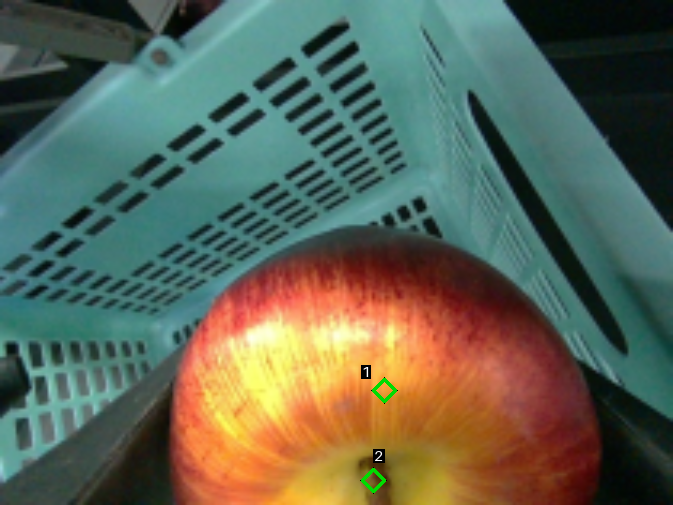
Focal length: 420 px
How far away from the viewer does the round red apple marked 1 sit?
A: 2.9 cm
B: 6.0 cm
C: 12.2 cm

B

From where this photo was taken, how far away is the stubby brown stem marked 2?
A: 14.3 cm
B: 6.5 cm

B

